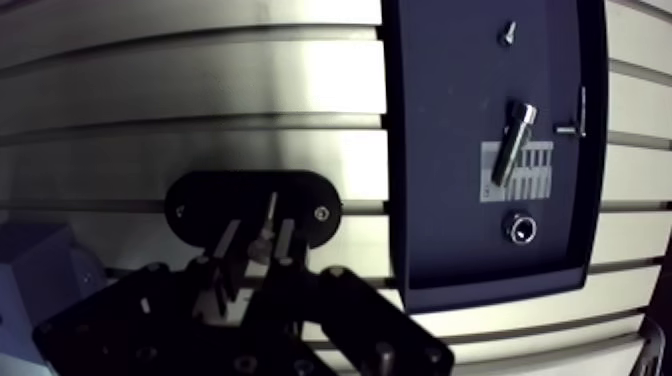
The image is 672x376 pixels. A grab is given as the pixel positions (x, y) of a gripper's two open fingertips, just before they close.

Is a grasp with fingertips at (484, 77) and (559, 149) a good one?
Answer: Yes

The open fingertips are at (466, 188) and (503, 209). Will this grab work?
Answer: No

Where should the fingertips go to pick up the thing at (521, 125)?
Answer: [[493, 134], [531, 156]]

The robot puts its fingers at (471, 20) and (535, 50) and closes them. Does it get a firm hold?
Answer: Yes

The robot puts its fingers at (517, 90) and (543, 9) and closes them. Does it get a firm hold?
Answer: No

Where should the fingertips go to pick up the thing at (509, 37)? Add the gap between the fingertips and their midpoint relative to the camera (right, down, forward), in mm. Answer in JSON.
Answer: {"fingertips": [[468, 15], [538, 54]], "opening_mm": 48, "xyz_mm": [97, -92, 185]}

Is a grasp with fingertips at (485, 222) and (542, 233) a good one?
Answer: Yes

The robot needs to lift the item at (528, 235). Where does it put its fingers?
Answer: [[486, 219], [544, 228]]

